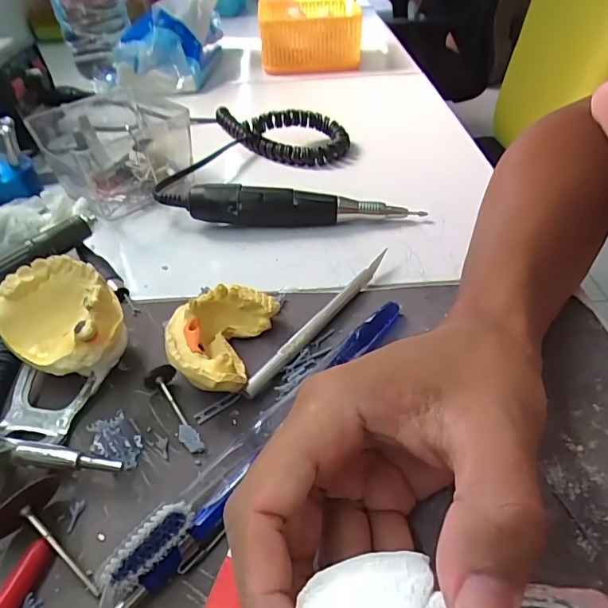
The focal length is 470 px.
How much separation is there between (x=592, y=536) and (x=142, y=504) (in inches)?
7.03

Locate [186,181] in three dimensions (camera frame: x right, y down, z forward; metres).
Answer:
(-0.099, -0.103, 0.395)

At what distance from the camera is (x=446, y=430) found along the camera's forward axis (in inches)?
5.43

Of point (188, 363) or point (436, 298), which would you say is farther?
point (436, 298)

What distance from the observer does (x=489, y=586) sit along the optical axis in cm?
10.4

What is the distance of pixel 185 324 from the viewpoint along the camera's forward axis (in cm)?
23.8

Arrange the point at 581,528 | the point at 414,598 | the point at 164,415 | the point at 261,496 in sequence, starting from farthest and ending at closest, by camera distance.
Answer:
the point at 164,415 > the point at 581,528 > the point at 261,496 > the point at 414,598

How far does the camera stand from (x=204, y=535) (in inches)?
7.10

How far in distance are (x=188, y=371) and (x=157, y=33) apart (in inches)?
19.60

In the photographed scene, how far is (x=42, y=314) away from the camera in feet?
0.774

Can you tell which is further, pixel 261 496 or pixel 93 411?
pixel 93 411

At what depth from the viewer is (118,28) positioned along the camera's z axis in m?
0.604

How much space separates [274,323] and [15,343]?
131 mm

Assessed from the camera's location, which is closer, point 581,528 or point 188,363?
point 581,528

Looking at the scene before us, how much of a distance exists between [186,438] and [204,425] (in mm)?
12

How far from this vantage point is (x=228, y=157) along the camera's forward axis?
468 millimetres

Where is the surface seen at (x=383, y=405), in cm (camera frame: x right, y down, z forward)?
(2.5, 3.2, 14.7)

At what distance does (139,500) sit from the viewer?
198 mm

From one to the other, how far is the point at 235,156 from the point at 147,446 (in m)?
0.325

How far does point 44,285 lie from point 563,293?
26.7 centimetres

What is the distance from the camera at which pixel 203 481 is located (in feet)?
0.656

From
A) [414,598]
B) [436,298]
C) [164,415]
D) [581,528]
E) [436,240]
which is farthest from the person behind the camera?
[436,240]

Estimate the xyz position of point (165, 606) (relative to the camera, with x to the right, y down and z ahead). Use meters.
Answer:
(-0.050, 0.109, 0.169)
